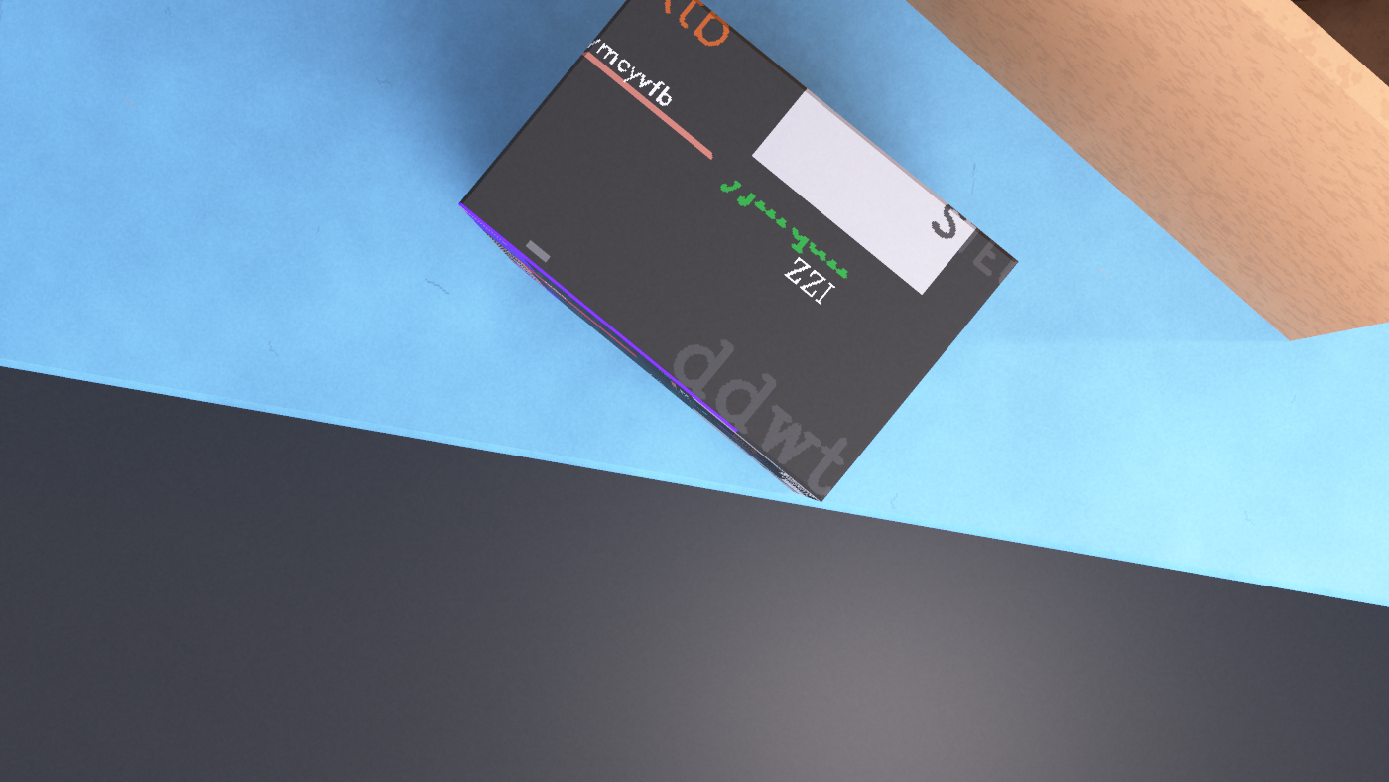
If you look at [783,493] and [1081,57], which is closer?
[1081,57]

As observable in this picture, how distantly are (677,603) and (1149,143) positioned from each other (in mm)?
801

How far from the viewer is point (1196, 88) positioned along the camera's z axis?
21.58 inches

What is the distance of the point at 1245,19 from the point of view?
1.577 feet

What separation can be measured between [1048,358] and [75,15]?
0.876 feet

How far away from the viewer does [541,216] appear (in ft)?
1.744

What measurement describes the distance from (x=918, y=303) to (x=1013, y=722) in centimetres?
89.2

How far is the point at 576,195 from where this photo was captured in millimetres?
532

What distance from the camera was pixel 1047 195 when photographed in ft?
2.272

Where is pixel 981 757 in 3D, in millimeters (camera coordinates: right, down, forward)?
(150, 191, 1394)

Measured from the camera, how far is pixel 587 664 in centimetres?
139.5

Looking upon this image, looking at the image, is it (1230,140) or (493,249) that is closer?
(1230,140)

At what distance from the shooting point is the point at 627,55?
0.532 meters

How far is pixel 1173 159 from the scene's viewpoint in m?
0.617

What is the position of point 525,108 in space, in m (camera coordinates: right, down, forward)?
(-0.044, -0.073, 0.693)

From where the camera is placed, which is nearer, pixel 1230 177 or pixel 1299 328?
pixel 1230 177

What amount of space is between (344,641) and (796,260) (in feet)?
2.957
